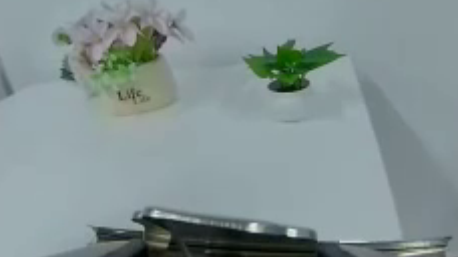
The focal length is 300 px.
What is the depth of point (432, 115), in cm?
61.8
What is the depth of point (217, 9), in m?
0.66
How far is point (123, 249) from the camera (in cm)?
9.5
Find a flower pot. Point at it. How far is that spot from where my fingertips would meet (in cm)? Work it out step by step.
Where the fingertips would meet: pixel (212, 236), depth ≈ 10.7 cm
Flower pot: pixel (151, 89), depth ≈ 47.0 cm
Ahead = object depth - fingertip depth = 47.0 - 10.7 = 36.3 cm
Right of the fingertips ≈ -11.9 cm
Down from the fingertips ≈ -6.1 cm
Total distance = √(ahead² + right² + down²) = √(36.3² + (-11.9)² + (-6.1)²) = 38.7 cm
